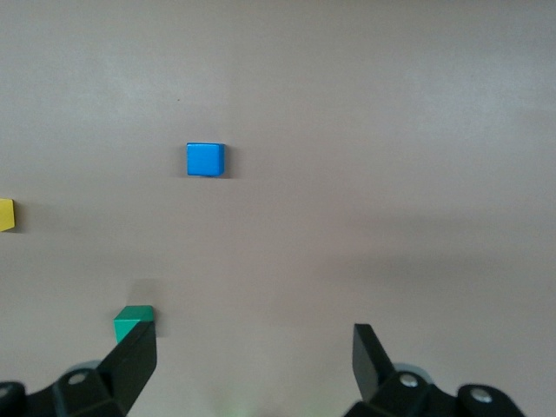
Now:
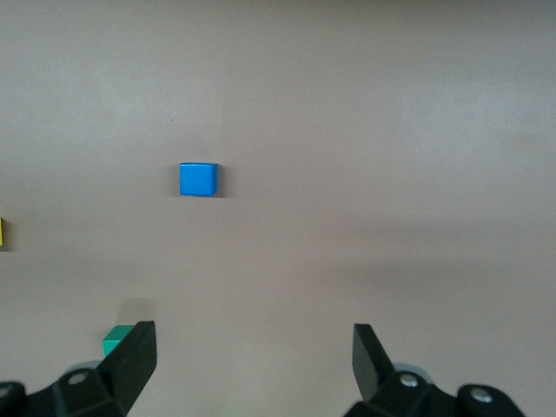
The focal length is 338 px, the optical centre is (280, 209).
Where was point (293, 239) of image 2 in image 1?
[300, 220]
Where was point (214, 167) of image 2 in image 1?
[220, 147]
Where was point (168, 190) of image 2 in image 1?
[176, 171]
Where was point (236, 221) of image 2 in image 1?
[244, 202]
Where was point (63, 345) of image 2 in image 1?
[76, 324]
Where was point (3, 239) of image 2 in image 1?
[15, 220]
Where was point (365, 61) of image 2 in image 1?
[374, 36]
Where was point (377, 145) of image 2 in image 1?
[386, 124]
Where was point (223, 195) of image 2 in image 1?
[230, 175]
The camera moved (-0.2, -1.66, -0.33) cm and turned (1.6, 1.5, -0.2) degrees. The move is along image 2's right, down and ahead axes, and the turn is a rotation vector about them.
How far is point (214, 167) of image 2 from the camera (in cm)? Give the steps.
Match in image 1: (220, 147)
Lens distortion: small
With the camera's turn undone = (220, 147) rotated by (-1.6, -1.5, 0.2) degrees = (211, 156)
Parallax in y = 156 - 167 = -11 px
Pixels from centre = 156 - 209 = -53 px
Depth = (focal length * move down - pixels from centre * move ahead) / parallax = (338 * (-1.66) - (-53) * (-0.33)) / (-11) = (-561.08 - 17.49) / (-11) = -578.57 / (-11) = 52.6 cm
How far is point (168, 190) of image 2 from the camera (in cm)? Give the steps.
Match in image 1: (176, 171)
Lens distortion: small
With the camera's turn undone = (176, 171) rotated by (-1.6, -1.5, 0.2) degrees = (167, 180)
Parallax in y = 180 - 190 = -10 px
Pixels from centre = 180 - 209 = -29 px
Depth = (focal length * move down - pixels from centre * move ahead) / parallax = (338 * (-1.66) - (-29) * (-0.33)) / (-10) = (-561.08 - 9.57) / (-10) = -570.65 / (-10) = 57.1 cm
